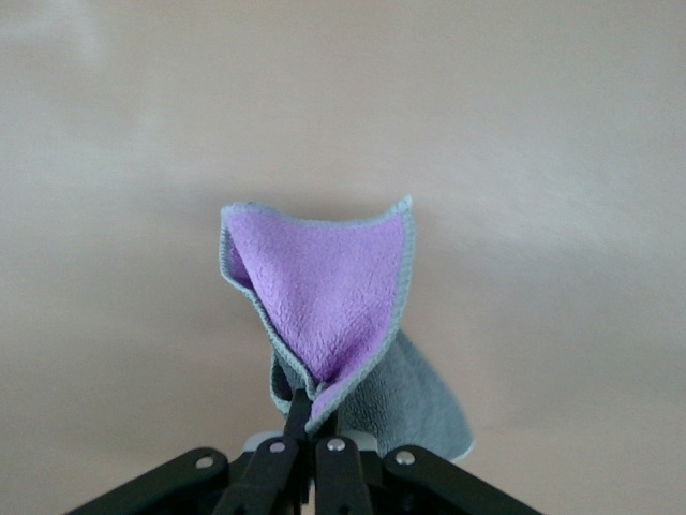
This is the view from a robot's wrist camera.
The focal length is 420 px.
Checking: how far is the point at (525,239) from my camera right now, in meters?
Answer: It's roughly 0.348 m from the lens.
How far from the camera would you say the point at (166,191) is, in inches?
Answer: Roughly 15.8 in.
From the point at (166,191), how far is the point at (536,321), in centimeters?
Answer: 36.0 cm or so.
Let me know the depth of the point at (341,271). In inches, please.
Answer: Maybe 7.1 in.
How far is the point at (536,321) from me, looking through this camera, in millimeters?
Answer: Looks like 354 mm.
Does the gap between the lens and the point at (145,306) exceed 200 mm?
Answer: yes
